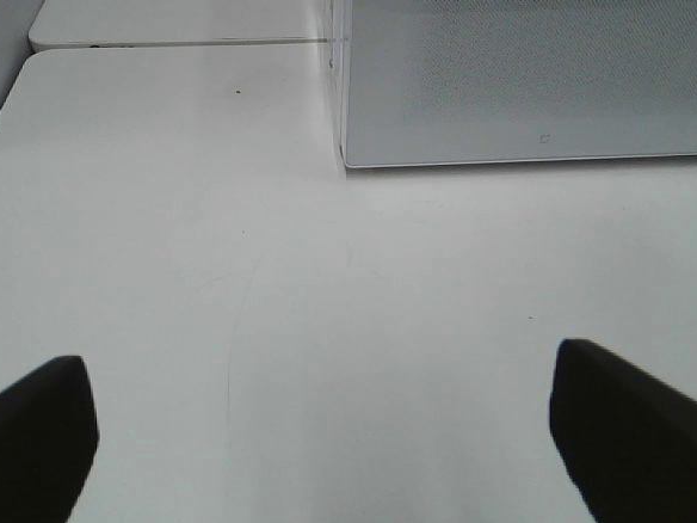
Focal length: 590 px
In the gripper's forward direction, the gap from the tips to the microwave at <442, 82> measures 37.2 cm.
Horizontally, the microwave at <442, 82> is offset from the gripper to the right.
